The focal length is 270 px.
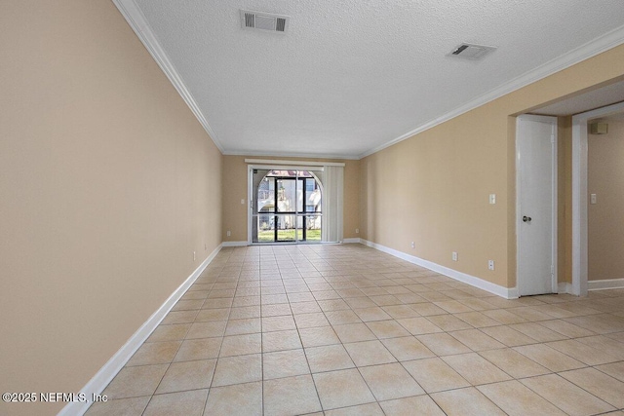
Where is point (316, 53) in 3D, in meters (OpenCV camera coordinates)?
(0.04, -1.40, 2.40)

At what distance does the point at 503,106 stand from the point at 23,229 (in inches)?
166

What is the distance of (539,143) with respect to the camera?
128 inches

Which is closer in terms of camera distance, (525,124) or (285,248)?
(525,124)

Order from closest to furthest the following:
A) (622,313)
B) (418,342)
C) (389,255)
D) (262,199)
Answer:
1. (418,342)
2. (622,313)
3. (389,255)
4. (262,199)

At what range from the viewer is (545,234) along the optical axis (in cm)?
333

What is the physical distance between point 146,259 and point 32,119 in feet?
4.55

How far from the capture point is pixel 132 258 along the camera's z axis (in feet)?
6.35

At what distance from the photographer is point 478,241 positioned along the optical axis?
3.54 metres

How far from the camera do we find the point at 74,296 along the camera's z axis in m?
1.32

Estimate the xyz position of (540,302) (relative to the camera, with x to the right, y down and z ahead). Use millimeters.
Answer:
(2631, 1088, 3059)

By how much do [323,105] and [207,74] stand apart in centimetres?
153

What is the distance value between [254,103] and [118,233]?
252 cm

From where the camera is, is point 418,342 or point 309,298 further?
point 309,298

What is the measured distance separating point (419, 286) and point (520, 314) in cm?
110

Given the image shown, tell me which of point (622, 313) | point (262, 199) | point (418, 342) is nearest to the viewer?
point (418, 342)

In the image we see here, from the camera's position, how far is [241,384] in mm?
1650

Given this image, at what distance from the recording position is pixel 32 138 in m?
1.07

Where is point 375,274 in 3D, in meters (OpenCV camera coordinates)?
(1.02, 1.06, 4.24)

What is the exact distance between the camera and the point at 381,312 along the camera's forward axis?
2742 millimetres

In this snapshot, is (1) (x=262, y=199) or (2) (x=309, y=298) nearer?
(2) (x=309, y=298)

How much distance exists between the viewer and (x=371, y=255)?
18.9ft

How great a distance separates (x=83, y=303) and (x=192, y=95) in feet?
9.10
